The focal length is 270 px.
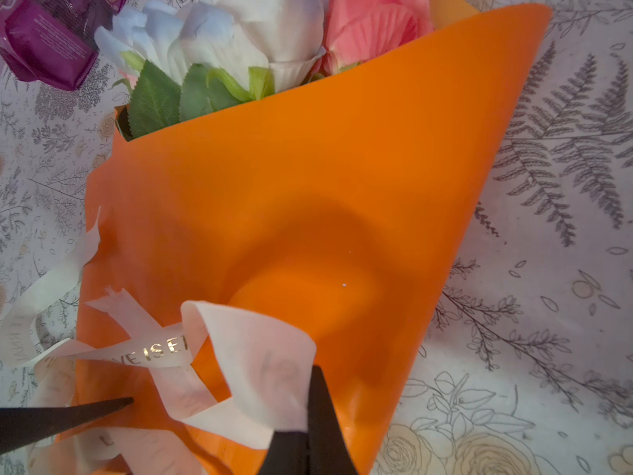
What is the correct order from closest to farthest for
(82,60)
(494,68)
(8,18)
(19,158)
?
(494,68) → (8,18) → (82,60) → (19,158)

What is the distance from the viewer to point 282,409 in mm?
75

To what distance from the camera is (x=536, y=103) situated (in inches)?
5.66

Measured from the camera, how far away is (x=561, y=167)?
13.6 centimetres

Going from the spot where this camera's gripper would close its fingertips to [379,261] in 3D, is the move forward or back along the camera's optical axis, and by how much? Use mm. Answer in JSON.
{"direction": "forward", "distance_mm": 25}

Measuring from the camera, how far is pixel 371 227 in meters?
0.121

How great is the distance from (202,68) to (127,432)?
0.208 metres

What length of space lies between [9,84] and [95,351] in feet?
1.543

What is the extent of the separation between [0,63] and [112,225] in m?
0.540

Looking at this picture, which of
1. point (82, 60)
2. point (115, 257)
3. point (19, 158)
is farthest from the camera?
point (19, 158)

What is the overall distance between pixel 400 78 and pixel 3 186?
1.680 feet

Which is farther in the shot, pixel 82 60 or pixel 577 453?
pixel 82 60

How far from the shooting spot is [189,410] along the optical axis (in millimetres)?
160

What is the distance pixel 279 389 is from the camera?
0.081 metres

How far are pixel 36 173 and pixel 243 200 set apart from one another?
14.13 inches

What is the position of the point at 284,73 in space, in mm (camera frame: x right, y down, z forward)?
(-16, -77, 131)

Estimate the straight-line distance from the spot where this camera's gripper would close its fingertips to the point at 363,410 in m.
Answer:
0.040

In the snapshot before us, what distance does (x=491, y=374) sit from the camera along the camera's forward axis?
134mm

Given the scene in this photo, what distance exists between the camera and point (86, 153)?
285mm

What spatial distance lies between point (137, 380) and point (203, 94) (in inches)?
7.11

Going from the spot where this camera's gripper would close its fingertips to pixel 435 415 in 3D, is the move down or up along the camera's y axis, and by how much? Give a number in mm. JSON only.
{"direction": "down", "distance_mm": 36}

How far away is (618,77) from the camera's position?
133 mm

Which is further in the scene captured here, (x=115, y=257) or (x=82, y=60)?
(x=82, y=60)

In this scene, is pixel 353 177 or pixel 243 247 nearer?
pixel 353 177

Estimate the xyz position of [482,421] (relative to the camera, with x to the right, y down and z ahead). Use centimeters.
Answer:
(7.9, 8.3, 13.3)

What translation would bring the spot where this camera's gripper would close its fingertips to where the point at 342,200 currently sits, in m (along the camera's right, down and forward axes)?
(0.016, -0.065, 0.029)

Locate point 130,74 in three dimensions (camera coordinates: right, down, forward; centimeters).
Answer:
(-12.3, -10.1, 17.0)
